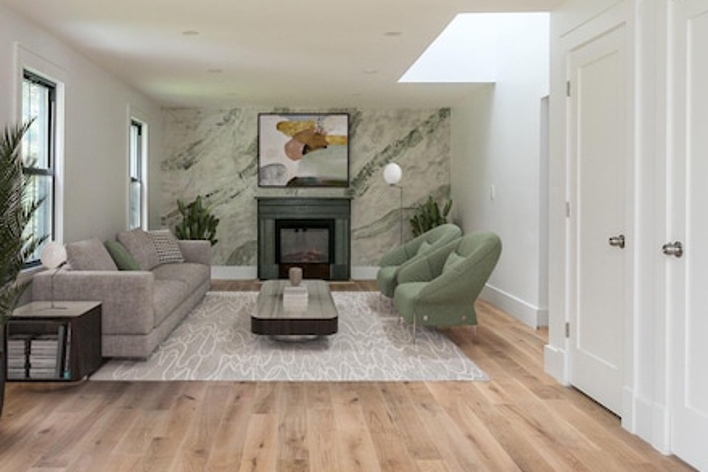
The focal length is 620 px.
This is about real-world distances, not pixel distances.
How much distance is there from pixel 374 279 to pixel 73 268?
494 centimetres

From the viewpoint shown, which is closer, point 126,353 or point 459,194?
point 126,353

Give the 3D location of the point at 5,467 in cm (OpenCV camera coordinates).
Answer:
(-153, 102, 266)

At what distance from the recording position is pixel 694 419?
9.77 feet

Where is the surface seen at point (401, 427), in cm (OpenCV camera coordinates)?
(24, 99, 333)

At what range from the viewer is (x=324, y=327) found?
476 centimetres

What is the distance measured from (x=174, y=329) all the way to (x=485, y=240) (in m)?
2.74

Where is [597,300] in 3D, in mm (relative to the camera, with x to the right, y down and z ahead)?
(1396, 364, 3764)

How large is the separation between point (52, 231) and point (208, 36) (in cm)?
200

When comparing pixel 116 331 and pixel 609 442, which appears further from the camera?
pixel 116 331

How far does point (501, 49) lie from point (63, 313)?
516 cm

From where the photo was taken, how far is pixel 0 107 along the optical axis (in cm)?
387

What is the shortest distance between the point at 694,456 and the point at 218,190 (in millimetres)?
6860

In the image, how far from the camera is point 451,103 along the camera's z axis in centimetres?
851

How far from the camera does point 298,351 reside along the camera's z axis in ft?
15.7

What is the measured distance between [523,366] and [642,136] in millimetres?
1959

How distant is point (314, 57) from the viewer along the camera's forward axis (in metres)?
5.56

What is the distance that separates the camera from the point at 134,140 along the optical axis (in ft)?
24.3

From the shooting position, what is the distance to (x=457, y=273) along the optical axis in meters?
4.97

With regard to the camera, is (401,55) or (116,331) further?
(401,55)

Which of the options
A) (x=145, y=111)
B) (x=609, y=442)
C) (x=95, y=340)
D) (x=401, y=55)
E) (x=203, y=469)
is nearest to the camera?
(x=203, y=469)

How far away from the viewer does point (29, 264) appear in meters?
4.39

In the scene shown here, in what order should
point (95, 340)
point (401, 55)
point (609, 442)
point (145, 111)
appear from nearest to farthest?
point (609, 442) < point (95, 340) < point (401, 55) < point (145, 111)
